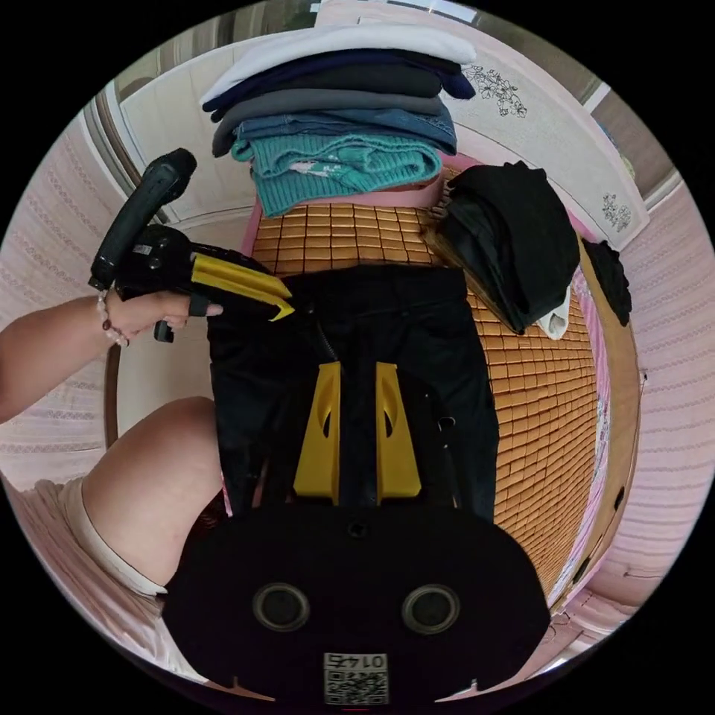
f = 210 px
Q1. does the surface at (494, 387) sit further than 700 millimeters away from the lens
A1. No

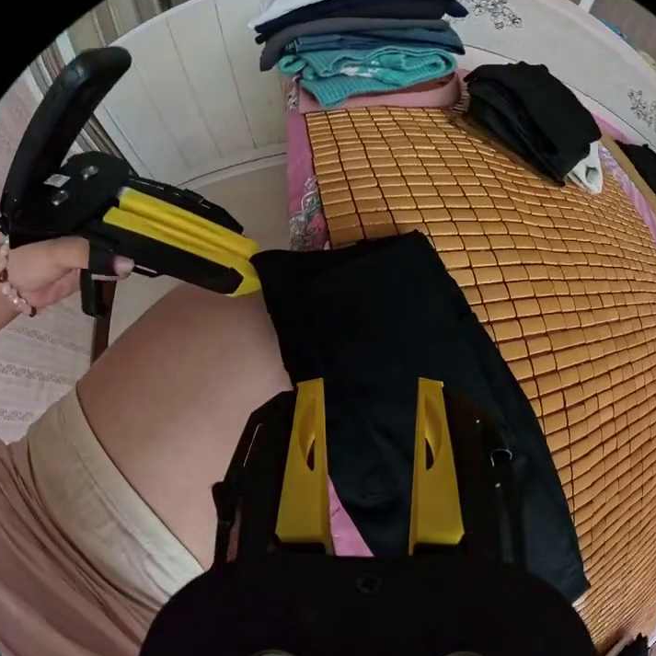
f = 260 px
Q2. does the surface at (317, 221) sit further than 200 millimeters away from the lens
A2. Yes

